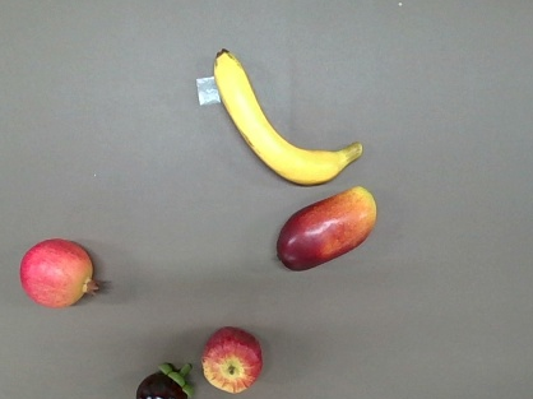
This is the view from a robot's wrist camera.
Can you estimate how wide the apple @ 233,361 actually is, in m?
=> 0.068 m.
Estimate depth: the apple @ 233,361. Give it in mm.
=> 545 mm.
